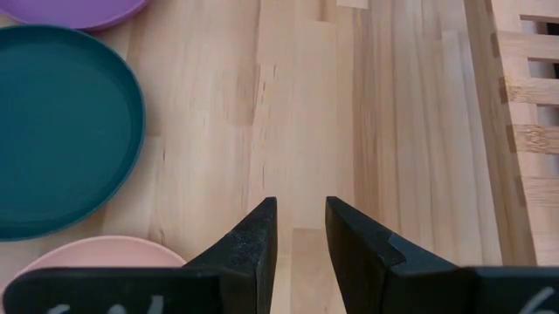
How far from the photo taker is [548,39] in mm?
164

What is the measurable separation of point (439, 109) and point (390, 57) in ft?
0.284

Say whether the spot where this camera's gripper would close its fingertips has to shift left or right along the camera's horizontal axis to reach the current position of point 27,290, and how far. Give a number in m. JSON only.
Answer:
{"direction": "left", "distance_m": 0.042}

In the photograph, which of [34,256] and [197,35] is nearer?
[34,256]

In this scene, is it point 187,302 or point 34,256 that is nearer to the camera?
point 187,302

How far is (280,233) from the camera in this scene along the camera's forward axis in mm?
281

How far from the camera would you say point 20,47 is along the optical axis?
272 millimetres

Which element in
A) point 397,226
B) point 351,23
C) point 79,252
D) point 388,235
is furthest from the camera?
point 351,23

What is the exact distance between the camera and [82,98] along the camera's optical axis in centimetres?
27.6

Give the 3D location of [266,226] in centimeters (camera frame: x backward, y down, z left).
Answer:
(-7.8, 1.9, 0.3)

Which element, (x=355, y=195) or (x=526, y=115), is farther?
(x=355, y=195)

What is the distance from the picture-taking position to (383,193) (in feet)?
1.000

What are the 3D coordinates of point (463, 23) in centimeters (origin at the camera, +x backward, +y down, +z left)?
(-37.0, -18.1, -24.6)

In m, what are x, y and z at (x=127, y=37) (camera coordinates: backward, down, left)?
(-0.302, -0.131, 0.163)

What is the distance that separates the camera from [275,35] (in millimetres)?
328

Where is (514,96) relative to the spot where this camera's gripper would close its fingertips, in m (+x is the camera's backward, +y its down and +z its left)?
(-0.042, -0.052, -0.117)

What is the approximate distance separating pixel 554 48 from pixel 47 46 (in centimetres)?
40.8

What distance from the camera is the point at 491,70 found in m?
0.156

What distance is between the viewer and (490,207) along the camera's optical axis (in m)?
0.319

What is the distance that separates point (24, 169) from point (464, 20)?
53.1 centimetres

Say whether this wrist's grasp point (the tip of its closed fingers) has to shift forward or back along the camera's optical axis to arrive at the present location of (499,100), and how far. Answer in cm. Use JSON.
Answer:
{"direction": "forward", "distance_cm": 4.3}

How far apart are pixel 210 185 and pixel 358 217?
21.6 centimetres

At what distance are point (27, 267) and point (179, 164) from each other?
145mm

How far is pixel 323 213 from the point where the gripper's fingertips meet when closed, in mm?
189

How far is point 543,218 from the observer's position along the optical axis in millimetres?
138

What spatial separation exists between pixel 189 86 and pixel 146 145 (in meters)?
0.076

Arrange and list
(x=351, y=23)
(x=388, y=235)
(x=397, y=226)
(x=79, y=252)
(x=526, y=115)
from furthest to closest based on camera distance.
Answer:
(x=351, y=23) > (x=397, y=226) > (x=79, y=252) > (x=526, y=115) > (x=388, y=235)
